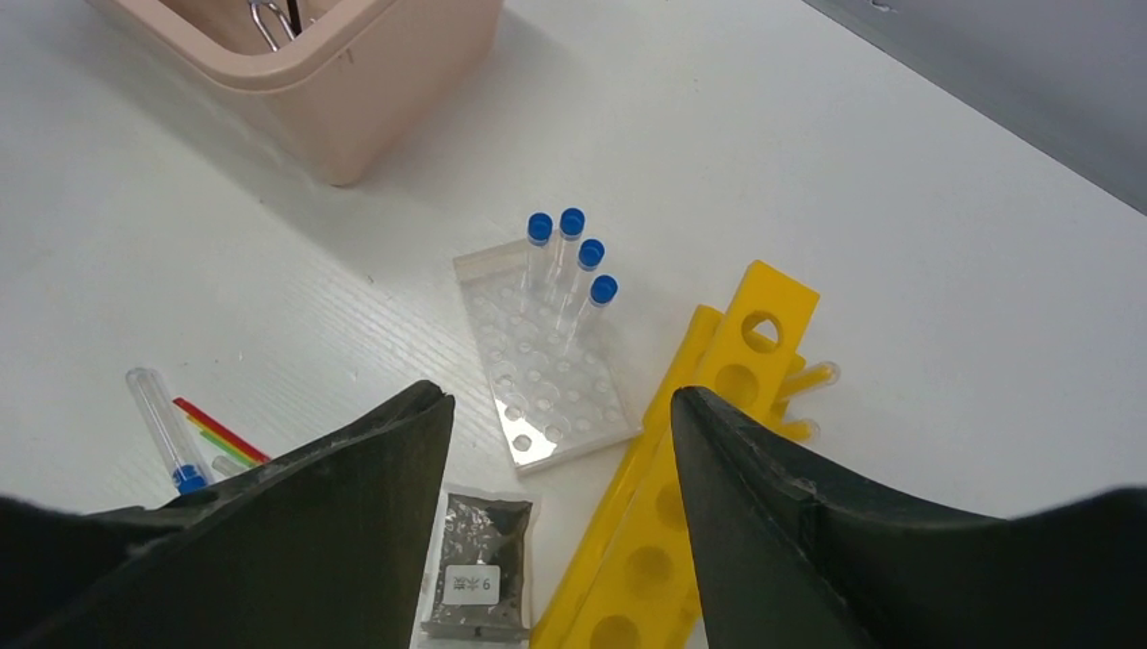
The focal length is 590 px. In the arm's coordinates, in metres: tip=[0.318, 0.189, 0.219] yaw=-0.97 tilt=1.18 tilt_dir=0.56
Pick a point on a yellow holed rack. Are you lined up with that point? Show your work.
Yellow holed rack: pixel (626, 602)
Where the gripper would land if lowered vertically: (529, 458)
Error right in the image: about 0.041 m
Error up in the image: about -0.068 m
Image right, in the arm's axes = (cos(yaw), sin(yaw)) = (cos(-0.97), sin(-0.97)) = (0.565, -0.825)
Image up, in the arm's axes = (-sin(yaw), cos(yaw)) = (0.825, 0.565)
Move = error right * image right + error up * image up = 0.041 * (0.565, -0.825) + (-0.068) * (0.825, 0.565) = (-0.033, -0.072) m
Target = tip + move = (0.318, 0.189) + (-0.033, -0.072) = (0.285, 0.117) m
Length of the move = sqrt((-0.033)^2 + (-0.072)^2) = 0.079 m
Lined up (within 0.02 m)? 0.079 >= 0.02, so no
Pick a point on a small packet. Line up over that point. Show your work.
Small packet: pixel (479, 560)
Where the gripper would land if lowered vertically: (529, 458)
Error right in the image: about -0.027 m
Error up in the image: about -0.057 m
Image right, in the arm's axes = (cos(yaw), sin(yaw)) = (cos(-0.97), sin(-0.97)) = (0.565, -0.825)
Image up, in the arm's axes = (-sin(yaw), cos(yaw)) = (0.825, 0.565)
Move = error right * image right + error up * image up = -0.027 * (0.565, -0.825) + (-0.057) * (0.825, 0.565) = (-0.062, -0.010) m
Target = tip + move = (0.318, 0.189) + (-0.062, -0.010) = (0.256, 0.179) m
Length of the move = sqrt((-0.062)^2 + (-0.010)^2) = 0.063 m
Lined up to begin with (within 0.02 m)? 0.063 >= 0.02, so no
